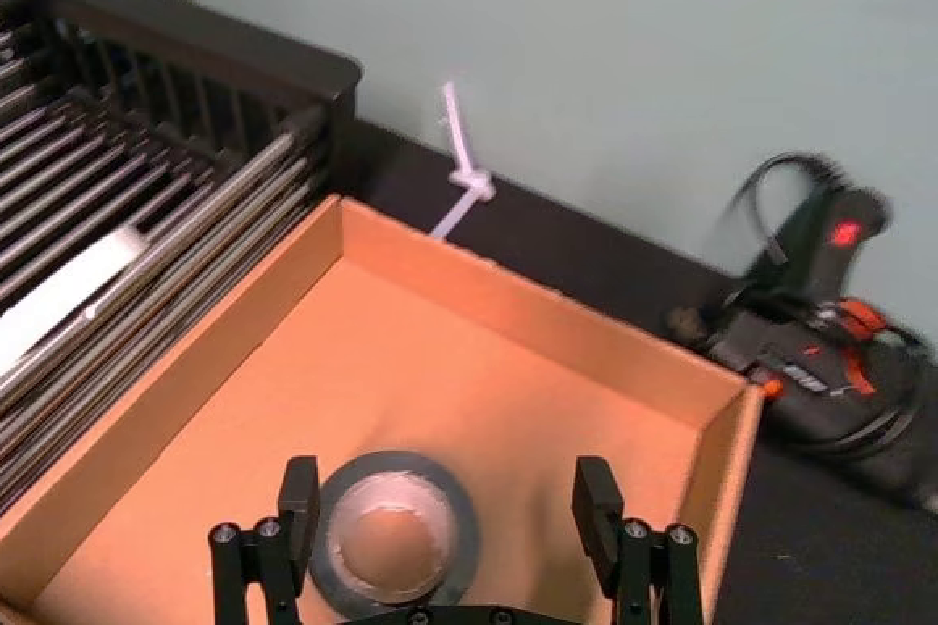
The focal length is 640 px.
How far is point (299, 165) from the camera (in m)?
0.280
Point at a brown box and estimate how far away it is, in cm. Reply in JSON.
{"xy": [373, 336], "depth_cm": 29.6}
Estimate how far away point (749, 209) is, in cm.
31.5
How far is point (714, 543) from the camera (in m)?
0.202
